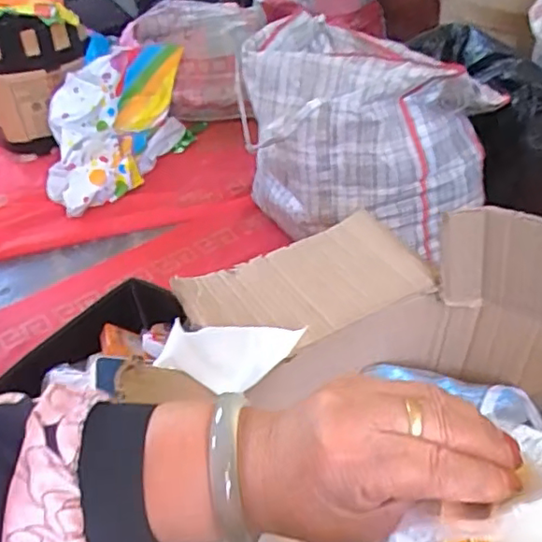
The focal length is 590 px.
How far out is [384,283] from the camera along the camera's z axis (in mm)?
697

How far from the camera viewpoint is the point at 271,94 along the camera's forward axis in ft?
3.456

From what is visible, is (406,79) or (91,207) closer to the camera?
(406,79)

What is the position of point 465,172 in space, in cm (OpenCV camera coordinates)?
(35.4, -18.0, 107.6)

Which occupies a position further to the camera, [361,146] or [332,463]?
[361,146]

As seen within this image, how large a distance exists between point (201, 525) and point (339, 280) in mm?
434

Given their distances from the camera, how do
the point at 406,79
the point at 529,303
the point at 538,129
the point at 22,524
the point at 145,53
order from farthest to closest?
the point at 145,53 > the point at 538,129 > the point at 406,79 > the point at 529,303 > the point at 22,524

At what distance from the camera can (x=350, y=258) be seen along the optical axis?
28.39 inches

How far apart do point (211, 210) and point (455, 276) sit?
2.970 ft

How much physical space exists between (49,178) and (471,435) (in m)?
1.635

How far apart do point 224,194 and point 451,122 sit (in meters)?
0.650

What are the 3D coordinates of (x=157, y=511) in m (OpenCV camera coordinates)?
(-0.058, 0.121, 0.306)

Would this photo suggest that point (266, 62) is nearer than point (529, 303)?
No

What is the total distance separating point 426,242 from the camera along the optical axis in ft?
3.588

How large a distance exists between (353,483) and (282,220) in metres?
1.000

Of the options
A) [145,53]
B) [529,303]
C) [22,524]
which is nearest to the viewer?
[22,524]

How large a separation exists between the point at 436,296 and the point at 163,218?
0.903 meters

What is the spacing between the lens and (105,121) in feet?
5.602

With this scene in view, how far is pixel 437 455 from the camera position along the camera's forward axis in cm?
24.8

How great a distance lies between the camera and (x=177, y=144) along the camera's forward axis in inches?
67.46

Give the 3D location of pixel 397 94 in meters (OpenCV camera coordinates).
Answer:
(0.204, -0.284, 0.944)

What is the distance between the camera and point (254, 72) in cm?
105.6

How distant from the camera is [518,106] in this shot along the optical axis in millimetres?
1062
